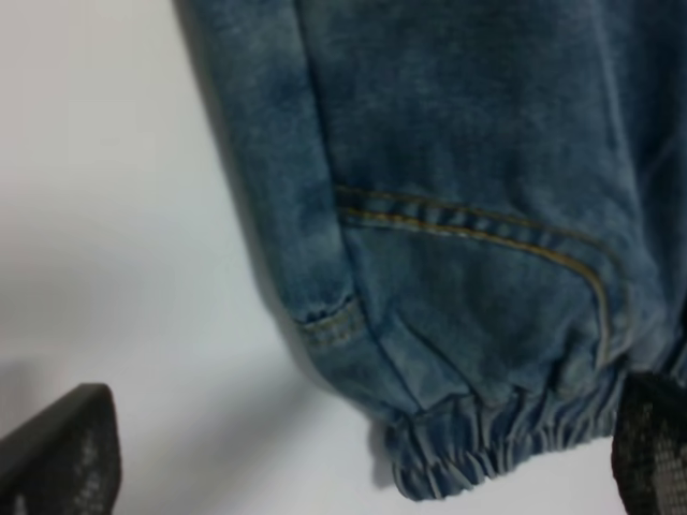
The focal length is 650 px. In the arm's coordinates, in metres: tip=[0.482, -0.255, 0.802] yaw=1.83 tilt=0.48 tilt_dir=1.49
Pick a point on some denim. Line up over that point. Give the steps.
Denim: pixel (464, 171)
Spot straight below the gripper: (246, 264)
Offset right in the image ≈ 0.044 m
Offset up in the image ≈ 0.029 m
Image right, in the arm's axes = (cos(yaw), sin(yaw)) = (cos(1.83), sin(1.83)) = (-0.256, 0.967)
Image up, in the arm's axes = (-sin(yaw), cos(yaw)) = (-0.967, -0.256)
Move = offset right × image right + offset up × image up = 0.044 × (-0.256, 0.967) + 0.029 × (-0.967, -0.256) = (-0.039, 0.035) m
Goal = tip + move = (0.482, -0.255) + (-0.039, 0.035) = (0.443, -0.220) m
Length of the move = √((-0.039)² + 0.035²) = 0.052 m
Lined up to begin with (within 0.02 m)? 0.052 ≥ 0.02, so no
